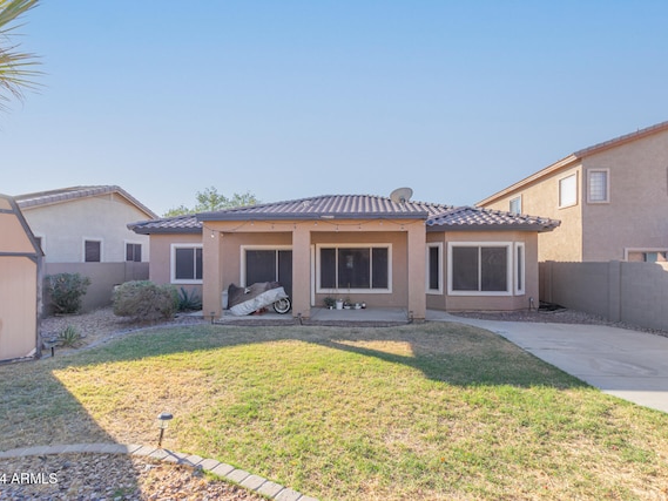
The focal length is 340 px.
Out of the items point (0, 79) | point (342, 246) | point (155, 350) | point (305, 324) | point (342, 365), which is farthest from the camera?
point (342, 246)

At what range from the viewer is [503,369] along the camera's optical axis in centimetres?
624

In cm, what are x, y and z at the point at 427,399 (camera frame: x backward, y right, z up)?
(-493, 138, -217)

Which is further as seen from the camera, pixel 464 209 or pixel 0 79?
pixel 464 209

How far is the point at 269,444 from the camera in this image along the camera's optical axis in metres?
3.87

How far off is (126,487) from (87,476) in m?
0.50

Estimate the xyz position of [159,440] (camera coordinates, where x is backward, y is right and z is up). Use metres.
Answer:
(-3.94, -1.96, -2.14)

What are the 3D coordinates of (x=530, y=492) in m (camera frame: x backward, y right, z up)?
(-3.05, 1.80, -2.21)

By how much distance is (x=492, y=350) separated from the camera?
7440 millimetres

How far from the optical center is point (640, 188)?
14.7 metres

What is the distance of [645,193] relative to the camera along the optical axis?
14.6 m

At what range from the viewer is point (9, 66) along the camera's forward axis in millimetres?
2590

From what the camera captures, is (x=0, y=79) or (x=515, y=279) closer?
(x=0, y=79)

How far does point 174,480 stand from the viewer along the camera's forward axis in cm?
331

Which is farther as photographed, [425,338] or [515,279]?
[515,279]

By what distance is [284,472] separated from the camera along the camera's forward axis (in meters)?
3.38

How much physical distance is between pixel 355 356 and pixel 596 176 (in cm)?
1507

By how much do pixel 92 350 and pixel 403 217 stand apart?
28.2ft

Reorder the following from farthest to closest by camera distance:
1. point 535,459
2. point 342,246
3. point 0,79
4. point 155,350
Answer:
point 342,246, point 155,350, point 535,459, point 0,79

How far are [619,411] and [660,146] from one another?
1630 centimetres

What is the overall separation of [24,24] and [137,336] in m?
8.26

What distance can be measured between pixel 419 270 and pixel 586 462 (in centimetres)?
718

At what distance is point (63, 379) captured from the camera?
603cm
